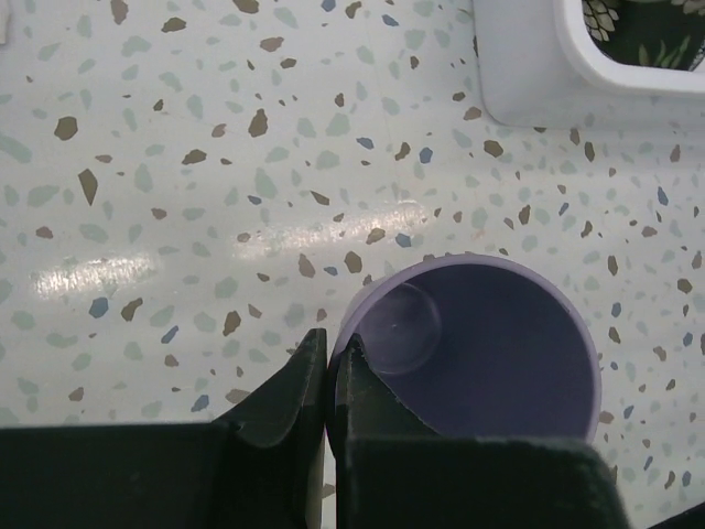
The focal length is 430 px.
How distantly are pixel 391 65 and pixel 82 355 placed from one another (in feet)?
1.13

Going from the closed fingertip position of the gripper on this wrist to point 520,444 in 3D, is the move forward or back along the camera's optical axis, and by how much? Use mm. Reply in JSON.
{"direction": "back", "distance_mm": 115}

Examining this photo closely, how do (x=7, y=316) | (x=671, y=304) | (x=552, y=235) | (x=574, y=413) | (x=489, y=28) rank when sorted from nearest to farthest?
(x=574, y=413)
(x=7, y=316)
(x=489, y=28)
(x=552, y=235)
(x=671, y=304)

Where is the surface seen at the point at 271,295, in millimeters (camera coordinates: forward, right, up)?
(347, -71, -23)

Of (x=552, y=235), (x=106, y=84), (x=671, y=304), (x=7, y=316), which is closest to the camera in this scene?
(x=7, y=316)

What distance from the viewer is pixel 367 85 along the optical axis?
0.38m

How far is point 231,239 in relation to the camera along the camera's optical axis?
341 millimetres

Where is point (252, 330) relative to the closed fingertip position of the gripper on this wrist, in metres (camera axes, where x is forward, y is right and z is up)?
(0.193, -0.077, -0.025)

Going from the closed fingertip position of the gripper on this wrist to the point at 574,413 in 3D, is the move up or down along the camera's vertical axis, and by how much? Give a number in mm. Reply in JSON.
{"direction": "down", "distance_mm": 23}

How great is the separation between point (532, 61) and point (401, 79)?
0.386 ft

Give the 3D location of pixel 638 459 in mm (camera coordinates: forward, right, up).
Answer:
(433, 284, -195)

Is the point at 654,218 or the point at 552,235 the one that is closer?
the point at 552,235

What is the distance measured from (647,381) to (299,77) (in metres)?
0.46

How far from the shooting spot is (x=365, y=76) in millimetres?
378

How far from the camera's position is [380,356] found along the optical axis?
0.22 m

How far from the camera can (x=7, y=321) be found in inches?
11.75

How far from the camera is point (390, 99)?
383mm

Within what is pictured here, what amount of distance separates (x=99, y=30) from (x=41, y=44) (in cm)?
4.1

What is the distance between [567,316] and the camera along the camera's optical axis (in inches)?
5.29

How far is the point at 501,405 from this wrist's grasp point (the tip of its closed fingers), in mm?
74

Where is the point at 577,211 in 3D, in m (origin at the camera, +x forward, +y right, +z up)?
(0.430, 0.220, 0.057)

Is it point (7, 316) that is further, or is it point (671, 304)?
point (671, 304)

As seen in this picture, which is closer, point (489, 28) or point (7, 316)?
point (7, 316)

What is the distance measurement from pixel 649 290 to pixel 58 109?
56.2cm

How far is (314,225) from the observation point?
0.36 m

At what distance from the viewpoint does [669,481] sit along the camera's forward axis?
441mm
